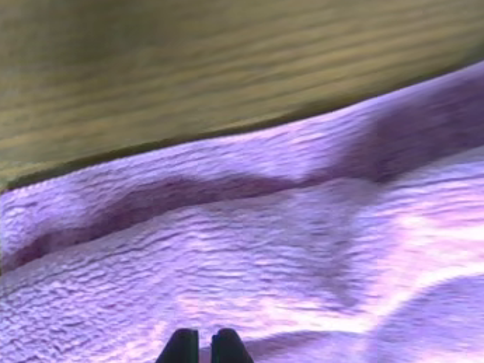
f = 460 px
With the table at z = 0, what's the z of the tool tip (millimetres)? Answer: The tips are 100 millimeters up.
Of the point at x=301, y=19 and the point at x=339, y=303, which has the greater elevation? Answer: It's the point at x=339, y=303.
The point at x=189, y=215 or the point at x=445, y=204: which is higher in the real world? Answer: The point at x=445, y=204 is higher.
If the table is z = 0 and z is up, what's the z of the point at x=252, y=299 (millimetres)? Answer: Its height is 28 millimeters.
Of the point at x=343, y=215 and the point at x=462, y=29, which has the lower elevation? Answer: It's the point at x=462, y=29.
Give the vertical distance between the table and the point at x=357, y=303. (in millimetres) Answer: It's 38 millimeters up.
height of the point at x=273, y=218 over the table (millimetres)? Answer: It's 21 millimeters up.
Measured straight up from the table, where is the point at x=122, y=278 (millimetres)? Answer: Its height is 26 millimeters.
